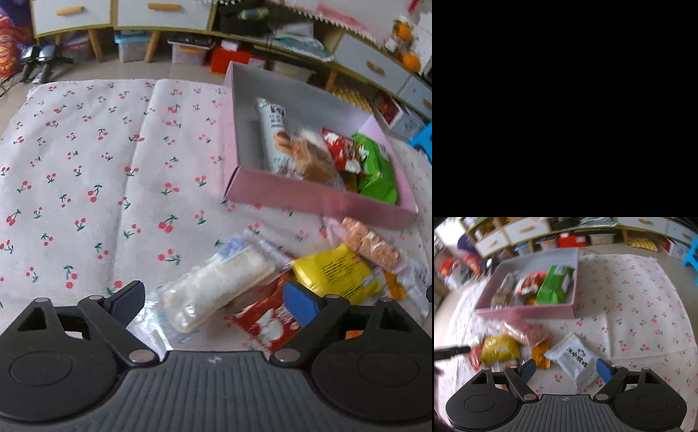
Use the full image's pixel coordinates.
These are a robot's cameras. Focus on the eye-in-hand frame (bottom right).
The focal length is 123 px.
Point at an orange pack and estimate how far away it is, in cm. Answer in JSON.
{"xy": [541, 354], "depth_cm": 19.8}
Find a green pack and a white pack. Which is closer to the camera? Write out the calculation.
Green pack: at (556, 283), depth: about 21.6 cm
White pack: at (575, 357), depth: about 18.1 cm
Depths: 18.1 < 21.6
Closer to the camera: white pack
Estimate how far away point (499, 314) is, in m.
0.233
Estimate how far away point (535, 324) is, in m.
0.237
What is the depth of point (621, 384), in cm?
6.9
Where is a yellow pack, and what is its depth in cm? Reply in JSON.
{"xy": [499, 349], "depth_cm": 19.4}
